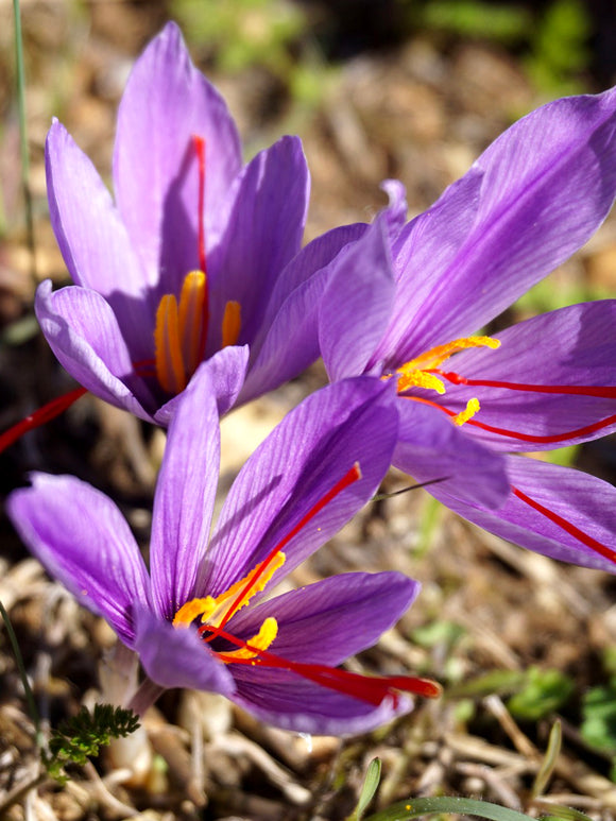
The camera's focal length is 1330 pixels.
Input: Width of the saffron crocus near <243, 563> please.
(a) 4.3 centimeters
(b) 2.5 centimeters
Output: a
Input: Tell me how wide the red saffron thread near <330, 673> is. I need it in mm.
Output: 2 millimeters
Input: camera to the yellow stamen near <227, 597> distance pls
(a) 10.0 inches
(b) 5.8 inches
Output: b
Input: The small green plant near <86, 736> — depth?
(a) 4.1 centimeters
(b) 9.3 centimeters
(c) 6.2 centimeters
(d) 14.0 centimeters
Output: d
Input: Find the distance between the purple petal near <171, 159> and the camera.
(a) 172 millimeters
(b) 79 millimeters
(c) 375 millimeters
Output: a
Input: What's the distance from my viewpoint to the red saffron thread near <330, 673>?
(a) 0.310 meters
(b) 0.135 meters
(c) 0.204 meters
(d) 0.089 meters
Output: b
